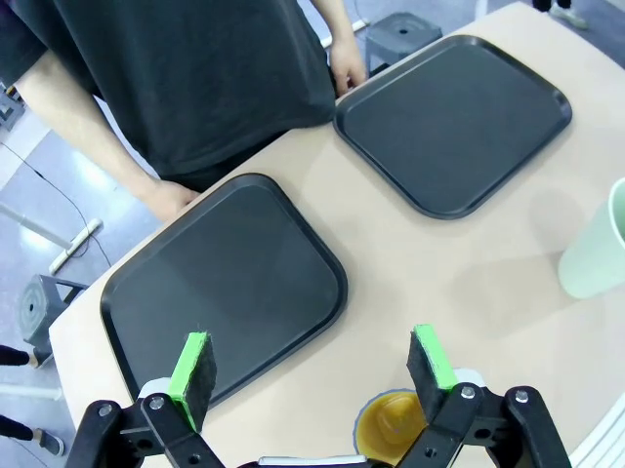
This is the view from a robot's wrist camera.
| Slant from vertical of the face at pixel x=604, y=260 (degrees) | 4 deg |
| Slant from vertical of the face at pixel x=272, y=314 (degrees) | 90 deg |
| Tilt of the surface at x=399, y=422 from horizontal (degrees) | 32 deg |
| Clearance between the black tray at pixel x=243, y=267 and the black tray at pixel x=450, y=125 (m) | 0.12 meters |
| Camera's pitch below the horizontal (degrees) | 63 deg |
